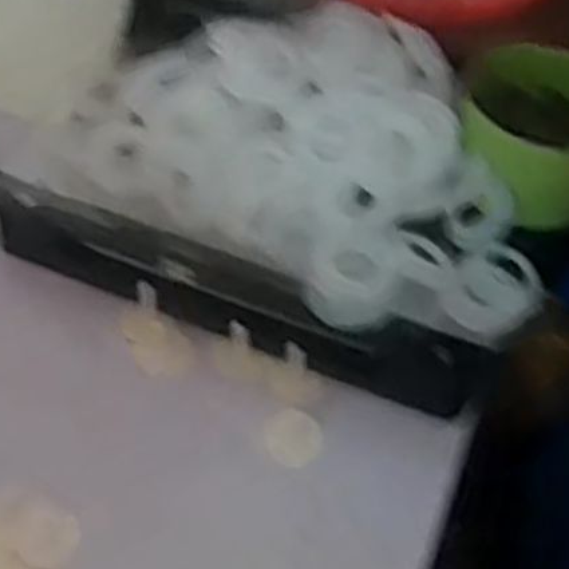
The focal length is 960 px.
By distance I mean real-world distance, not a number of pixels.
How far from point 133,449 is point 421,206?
22.6cm

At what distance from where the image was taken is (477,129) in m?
0.595

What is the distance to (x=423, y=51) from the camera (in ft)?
1.992

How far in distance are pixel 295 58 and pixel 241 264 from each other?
0.132m

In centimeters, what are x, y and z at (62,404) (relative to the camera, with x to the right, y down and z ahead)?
(-13.6, 7.3, 58.9)

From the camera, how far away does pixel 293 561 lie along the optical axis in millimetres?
549

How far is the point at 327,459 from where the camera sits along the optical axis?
1.901 feet

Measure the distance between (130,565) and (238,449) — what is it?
88 mm

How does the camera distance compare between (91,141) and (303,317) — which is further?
(91,141)

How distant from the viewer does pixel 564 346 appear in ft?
2.100

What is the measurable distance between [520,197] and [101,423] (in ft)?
0.944

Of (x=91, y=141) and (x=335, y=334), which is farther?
(x=91, y=141)

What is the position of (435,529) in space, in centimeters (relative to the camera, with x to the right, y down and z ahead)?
(8.4, 13.6, 56.9)

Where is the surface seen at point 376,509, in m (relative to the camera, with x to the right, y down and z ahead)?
(0.051, 0.126, 0.569)

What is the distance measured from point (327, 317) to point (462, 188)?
129 millimetres

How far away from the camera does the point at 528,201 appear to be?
1.947 feet

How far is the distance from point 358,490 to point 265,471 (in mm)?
54

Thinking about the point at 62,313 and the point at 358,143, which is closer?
the point at 358,143

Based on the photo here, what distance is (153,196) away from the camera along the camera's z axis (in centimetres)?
61.2

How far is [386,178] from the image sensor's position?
0.573 m

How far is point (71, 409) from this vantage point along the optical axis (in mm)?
588
